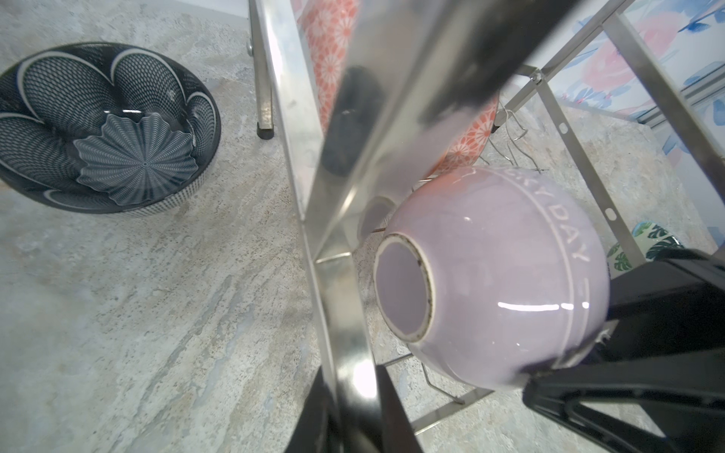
Would tapping the lavender bowl seen at (502, 275) from the left move it closer to the middle of the image?
=> no
If we cropped this photo down to only its right half, would the part of the lavender bowl seen at (502, 275) still be in it?
=> yes
